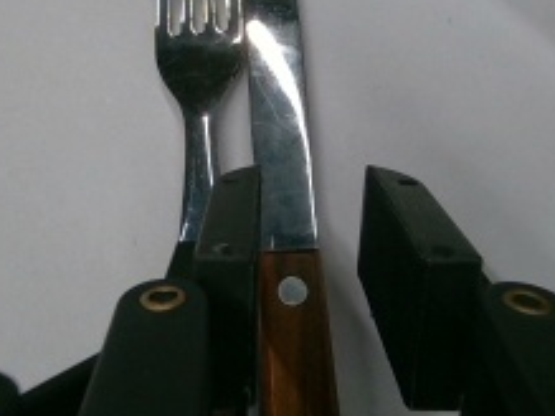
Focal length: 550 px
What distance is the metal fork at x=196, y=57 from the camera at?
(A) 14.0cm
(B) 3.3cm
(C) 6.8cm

(A)

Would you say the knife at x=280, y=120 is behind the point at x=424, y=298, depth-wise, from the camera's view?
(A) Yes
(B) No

(A)

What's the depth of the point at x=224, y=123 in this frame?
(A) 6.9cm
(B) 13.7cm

(B)

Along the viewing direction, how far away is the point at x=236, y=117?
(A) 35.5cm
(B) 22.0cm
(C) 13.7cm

(C)

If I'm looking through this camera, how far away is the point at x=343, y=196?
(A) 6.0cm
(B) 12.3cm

(B)

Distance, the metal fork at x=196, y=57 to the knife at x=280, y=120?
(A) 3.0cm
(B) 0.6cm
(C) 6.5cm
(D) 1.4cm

(A)

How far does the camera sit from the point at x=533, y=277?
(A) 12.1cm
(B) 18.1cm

(A)

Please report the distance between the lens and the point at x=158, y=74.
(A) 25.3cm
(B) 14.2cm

(B)

